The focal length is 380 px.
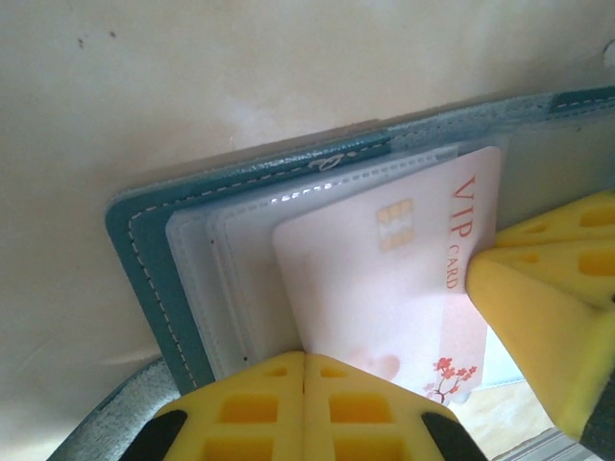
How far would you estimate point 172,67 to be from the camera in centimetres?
6.1

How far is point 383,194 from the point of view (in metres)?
0.079

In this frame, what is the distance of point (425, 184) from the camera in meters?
0.082

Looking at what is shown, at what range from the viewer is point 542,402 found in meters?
0.079

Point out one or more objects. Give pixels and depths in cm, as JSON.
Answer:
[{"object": "pale card", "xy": [384, 279], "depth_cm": 8.9}]

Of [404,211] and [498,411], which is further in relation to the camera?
[498,411]

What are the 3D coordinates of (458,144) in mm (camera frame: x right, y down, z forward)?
(35, -20, 84)

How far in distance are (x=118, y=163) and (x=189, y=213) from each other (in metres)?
0.015

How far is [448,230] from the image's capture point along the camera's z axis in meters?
0.090

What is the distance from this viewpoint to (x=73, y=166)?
62 millimetres

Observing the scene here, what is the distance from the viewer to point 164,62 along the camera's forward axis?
6.0 centimetres

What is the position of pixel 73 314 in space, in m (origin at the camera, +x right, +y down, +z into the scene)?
(-0.045, 0.016, 0.075)

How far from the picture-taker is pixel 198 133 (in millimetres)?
67

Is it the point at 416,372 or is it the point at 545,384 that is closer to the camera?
the point at 545,384

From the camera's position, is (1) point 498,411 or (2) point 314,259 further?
(1) point 498,411

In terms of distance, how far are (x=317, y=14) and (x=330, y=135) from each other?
0.022 metres

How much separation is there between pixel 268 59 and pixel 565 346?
0.247 feet
